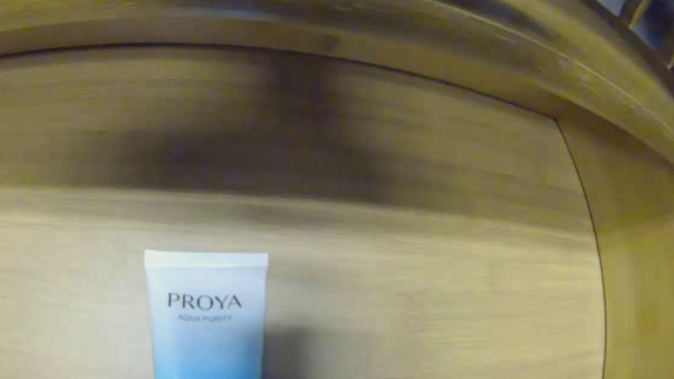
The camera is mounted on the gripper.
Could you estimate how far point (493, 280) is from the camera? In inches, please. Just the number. 7.2
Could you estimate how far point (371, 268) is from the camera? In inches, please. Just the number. 6.4
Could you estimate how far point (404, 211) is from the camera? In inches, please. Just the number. 7.1
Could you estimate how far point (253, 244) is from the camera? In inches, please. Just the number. 5.9
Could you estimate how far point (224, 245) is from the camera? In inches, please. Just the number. 5.8
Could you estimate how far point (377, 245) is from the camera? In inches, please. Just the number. 6.6
